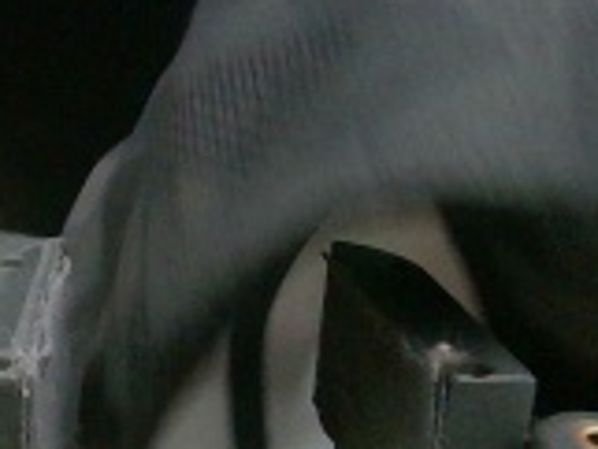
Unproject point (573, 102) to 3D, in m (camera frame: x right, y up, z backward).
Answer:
(0.031, 0.014, -0.103)

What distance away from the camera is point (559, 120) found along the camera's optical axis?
0.096 meters

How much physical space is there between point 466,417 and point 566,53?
0.163ft

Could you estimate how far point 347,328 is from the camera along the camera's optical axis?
0.320 ft

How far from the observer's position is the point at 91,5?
1.196m

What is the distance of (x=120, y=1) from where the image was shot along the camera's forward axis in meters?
1.183

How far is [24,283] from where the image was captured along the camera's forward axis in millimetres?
90

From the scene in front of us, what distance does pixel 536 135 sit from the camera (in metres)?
0.090

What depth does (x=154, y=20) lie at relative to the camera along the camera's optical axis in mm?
1187

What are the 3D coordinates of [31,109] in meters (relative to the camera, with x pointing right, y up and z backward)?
(-0.448, 0.196, -1.312)

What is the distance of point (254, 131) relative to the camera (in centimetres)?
9.0

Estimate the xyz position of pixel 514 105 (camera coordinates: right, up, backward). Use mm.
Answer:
(21, 12, -90)

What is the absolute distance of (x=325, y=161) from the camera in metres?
0.085
